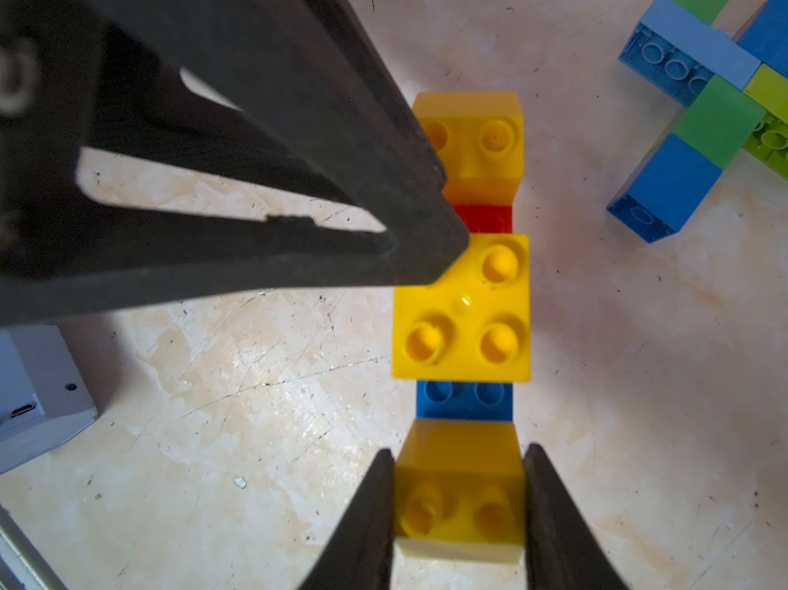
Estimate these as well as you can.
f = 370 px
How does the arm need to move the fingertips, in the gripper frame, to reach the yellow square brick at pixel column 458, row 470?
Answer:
0.1 in to the right / 0.3 in up / 0.2 in back
